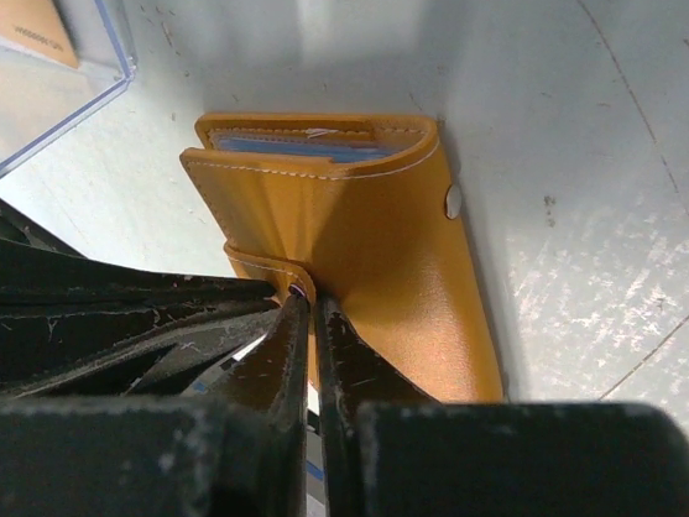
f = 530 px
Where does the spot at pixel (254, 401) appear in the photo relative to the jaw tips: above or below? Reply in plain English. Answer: The spot at pixel (254, 401) appears below the jaw tips in the photo.
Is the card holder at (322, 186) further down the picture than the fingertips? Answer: No.
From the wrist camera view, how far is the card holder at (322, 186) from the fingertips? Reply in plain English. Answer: Around 50 mm, I'd say.
